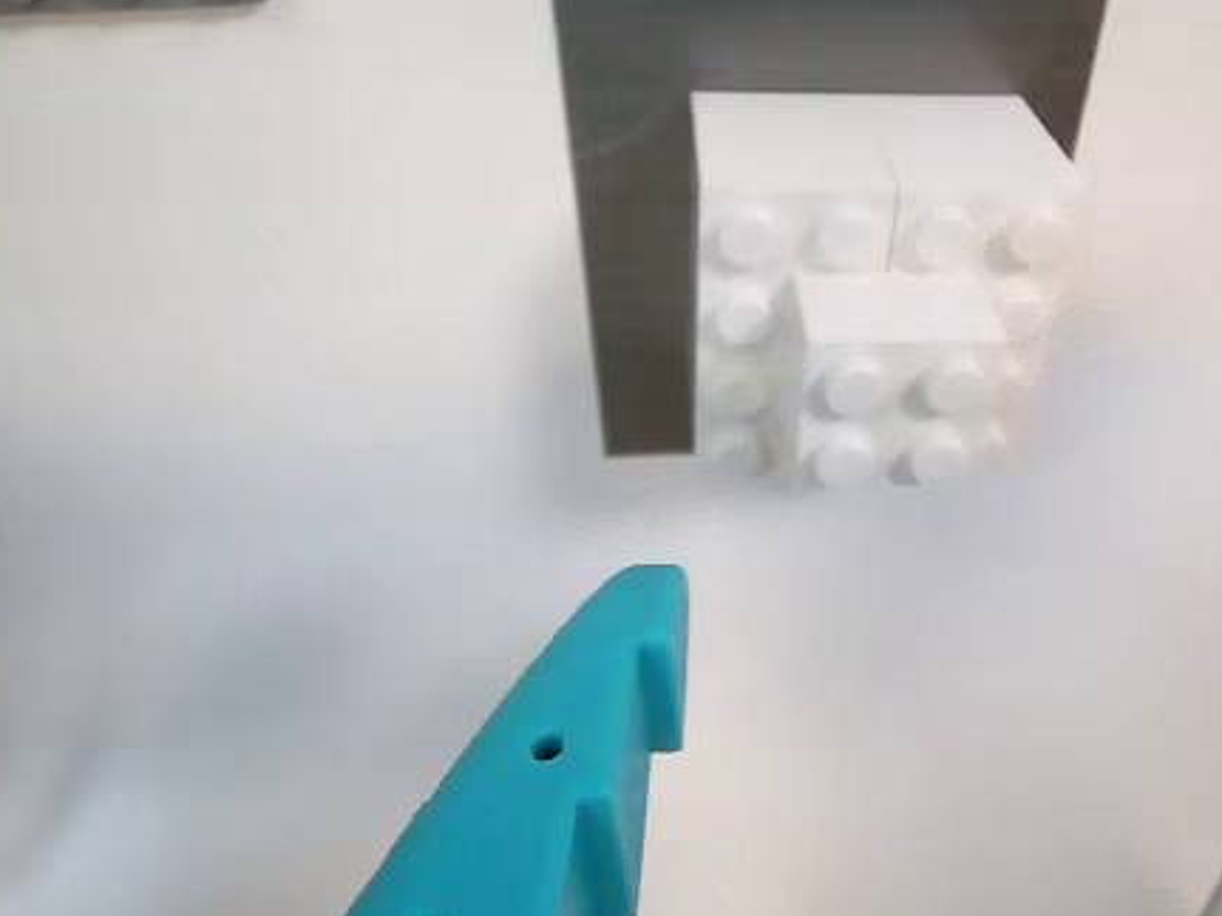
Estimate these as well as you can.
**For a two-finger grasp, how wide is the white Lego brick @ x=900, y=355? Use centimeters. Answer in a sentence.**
The real-world width of the white Lego brick @ x=900, y=355 is close to 1.8 centimeters.

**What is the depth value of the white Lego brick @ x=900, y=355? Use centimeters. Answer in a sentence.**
Along the camera's viewing axis, the white Lego brick @ x=900, y=355 is 7.5 centimeters out.

